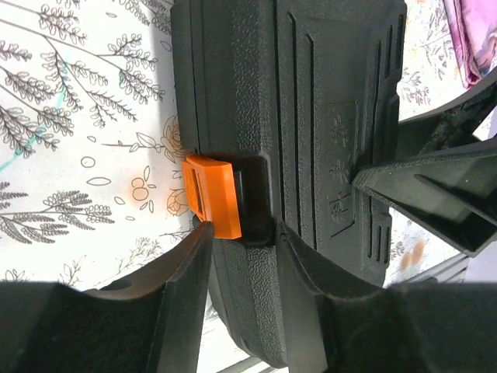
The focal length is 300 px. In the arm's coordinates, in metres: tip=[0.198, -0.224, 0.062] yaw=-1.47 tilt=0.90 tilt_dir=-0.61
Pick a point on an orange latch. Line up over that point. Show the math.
Orange latch: at (210, 180)
Where the gripper would land: (242, 228)
Error right in the picture ≈ -0.016 m
Error up in the picture ≈ 0.026 m
Picture right, in the arm's axes = (cos(yaw), sin(yaw)) = (cos(-1.47), sin(-1.47)) = (0.101, -0.995)
Picture up, in the arm's axes = (-sin(yaw), cos(yaw)) = (0.995, 0.101)
Move = error right · picture right + error up · picture up = -0.016 · (0.101, -0.995) + 0.026 · (0.995, 0.101) = (0.024, 0.019) m
Goal = tip + move = (0.198, -0.224) + (0.024, 0.019) = (0.222, -0.205) m
Length of the move = √(0.024² + 0.019²) = 0.031 m
Already lined up (within 0.02 m)? 0.031 ≥ 0.02, so no
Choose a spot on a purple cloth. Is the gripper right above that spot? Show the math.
Purple cloth: at (471, 19)
Where the gripper would land: (242, 228)
Error right in the picture ≈ 0.382 m
Error up in the picture ≈ 0.170 m
Picture right, in the arm's axes = (cos(yaw), sin(yaw)) = (cos(-1.47), sin(-1.47)) = (0.101, -0.995)
Picture up, in the arm's axes = (-sin(yaw), cos(yaw)) = (0.995, 0.101)
Move = error right · picture right + error up · picture up = 0.382 · (0.101, -0.995) + 0.170 · (0.995, 0.101) = (0.208, -0.363) m
Goal = tip + move = (0.198, -0.224) + (0.208, -0.363) = (0.406, -0.587) m
Length of the move = √(0.208² + (-0.363)²) = 0.418 m
Lined up (within 0.02 m)? 0.418 ≥ 0.02, so no
